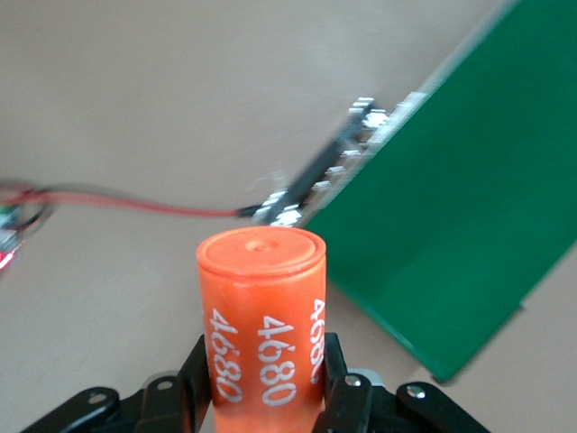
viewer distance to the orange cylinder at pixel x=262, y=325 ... 108 millimeters
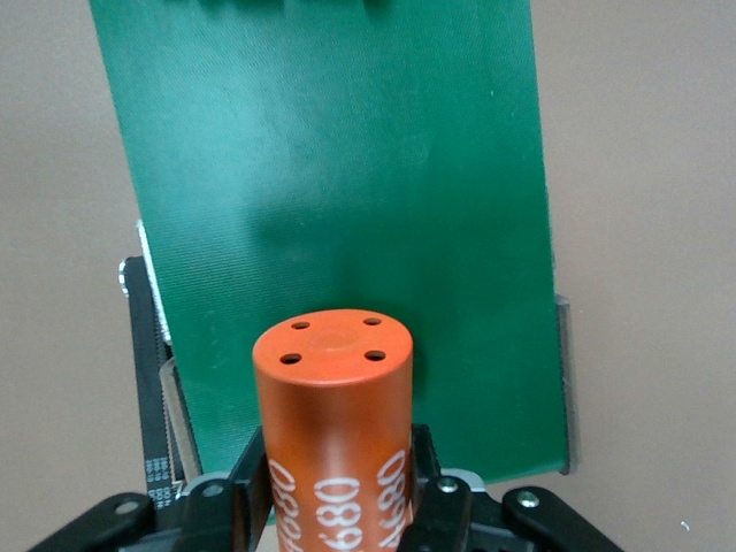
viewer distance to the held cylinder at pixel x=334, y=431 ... 110 millimeters
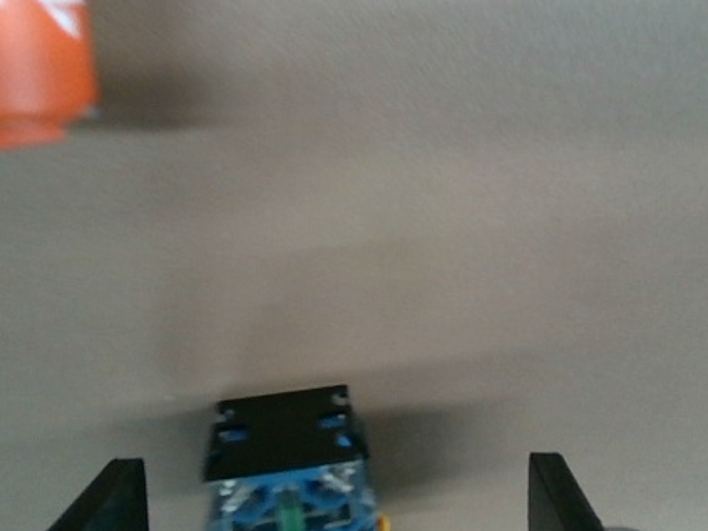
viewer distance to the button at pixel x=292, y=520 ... 144 millimeters
